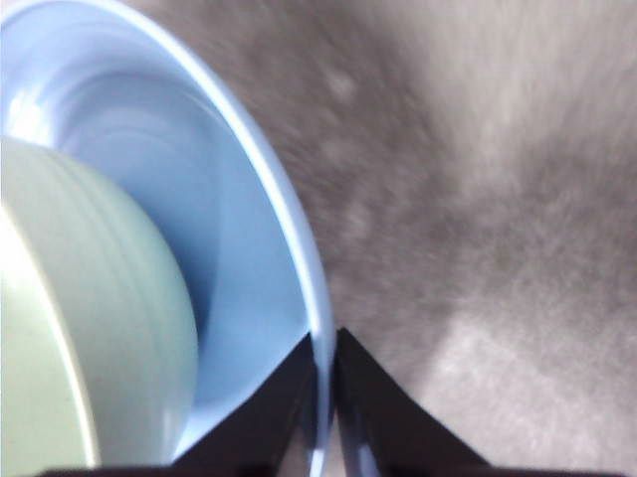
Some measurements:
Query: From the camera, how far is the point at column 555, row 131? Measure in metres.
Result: 0.113 metres
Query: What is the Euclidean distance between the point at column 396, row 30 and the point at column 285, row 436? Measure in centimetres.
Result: 11.2 centimetres
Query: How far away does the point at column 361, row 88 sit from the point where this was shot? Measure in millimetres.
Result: 137 millimetres
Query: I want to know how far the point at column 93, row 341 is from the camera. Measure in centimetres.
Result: 10.0 centimetres
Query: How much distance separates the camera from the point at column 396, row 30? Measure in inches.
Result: 5.1 inches
